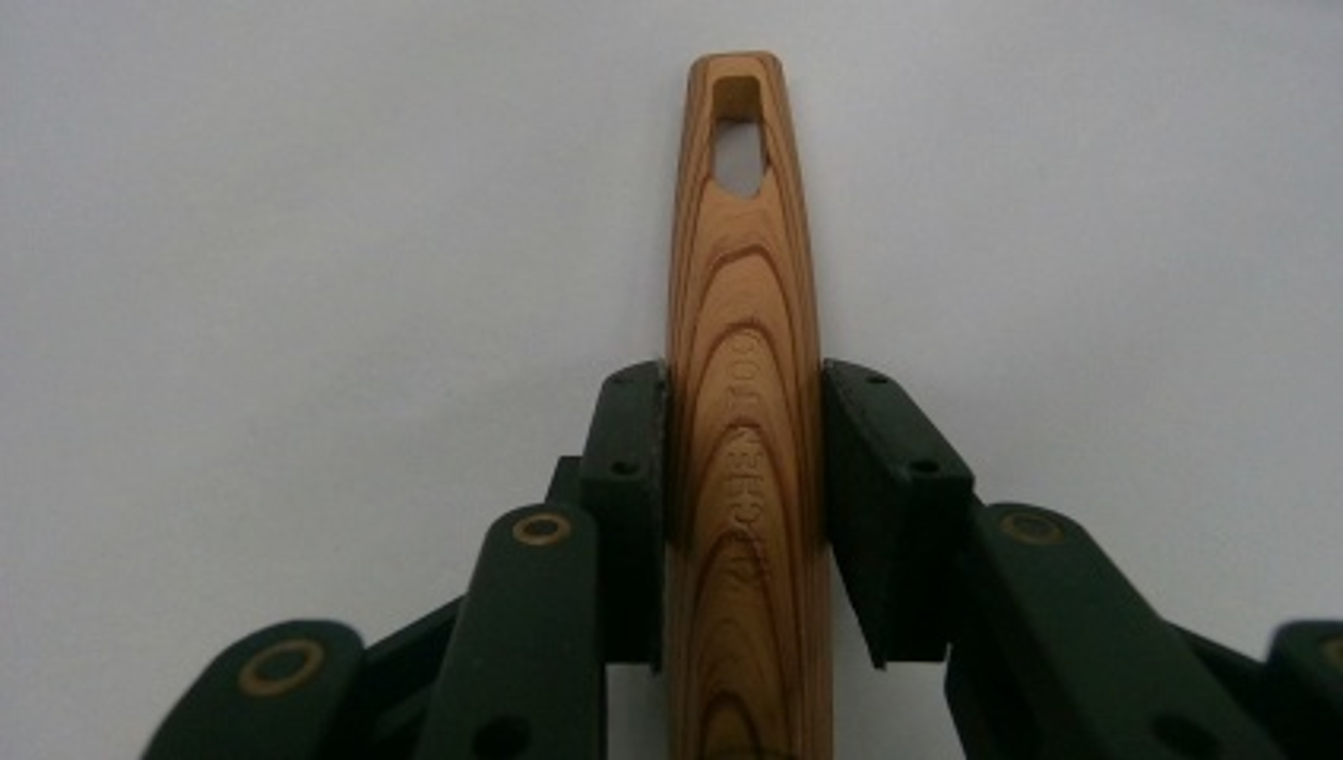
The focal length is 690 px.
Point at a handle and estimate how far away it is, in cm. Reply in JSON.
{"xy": [745, 394], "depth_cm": 8.3}
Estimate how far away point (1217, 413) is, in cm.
10.6
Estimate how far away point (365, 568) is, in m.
0.106
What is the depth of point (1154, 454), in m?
0.105
